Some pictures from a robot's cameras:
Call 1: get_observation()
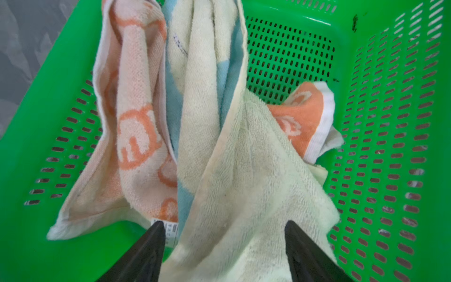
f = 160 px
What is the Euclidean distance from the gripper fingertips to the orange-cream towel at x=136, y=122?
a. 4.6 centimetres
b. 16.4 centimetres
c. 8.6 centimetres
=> c
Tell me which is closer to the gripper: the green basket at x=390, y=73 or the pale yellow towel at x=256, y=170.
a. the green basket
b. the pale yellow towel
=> b
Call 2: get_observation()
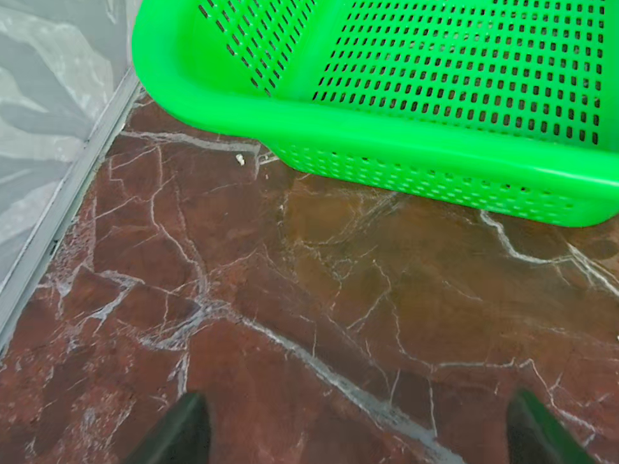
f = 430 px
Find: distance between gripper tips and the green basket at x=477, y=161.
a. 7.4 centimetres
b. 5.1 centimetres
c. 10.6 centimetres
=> a
